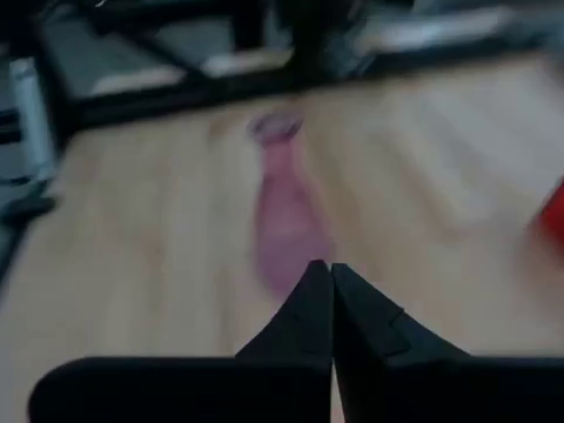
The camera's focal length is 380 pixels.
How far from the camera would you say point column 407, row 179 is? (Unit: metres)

I'd say 0.397m.

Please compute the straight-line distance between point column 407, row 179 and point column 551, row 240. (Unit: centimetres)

About 14.1cm, straight-line.

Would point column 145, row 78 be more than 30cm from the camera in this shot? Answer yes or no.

yes

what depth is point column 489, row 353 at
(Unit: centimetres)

25.9cm from the camera.

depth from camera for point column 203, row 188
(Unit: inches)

About 16.6in.

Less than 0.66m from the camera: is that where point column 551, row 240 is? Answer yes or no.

yes

